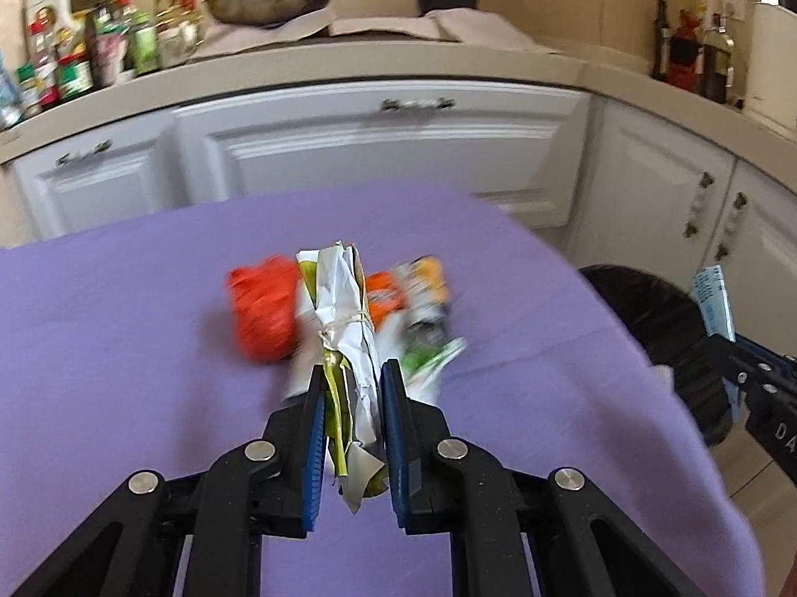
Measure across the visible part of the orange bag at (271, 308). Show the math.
Actual span ≈ 3.7 cm
Edge pixels: (234, 315), (293, 305)
Span in pixels = √((293 − 234)² + (315 − 305)²) = 60 px
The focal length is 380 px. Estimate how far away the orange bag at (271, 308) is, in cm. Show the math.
Depth = focal length × actual span ÷ span in pixels = 380 × 3.7 ÷ 60 = 23.4 cm
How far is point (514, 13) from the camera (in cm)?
90.5
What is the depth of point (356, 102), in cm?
55.1
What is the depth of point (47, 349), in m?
0.24
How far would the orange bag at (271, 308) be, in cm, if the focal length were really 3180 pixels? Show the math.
Depth = focal length × actual span ÷ span in pixels = 3180 × 3.7 ÷ 60 = 196.1 cm
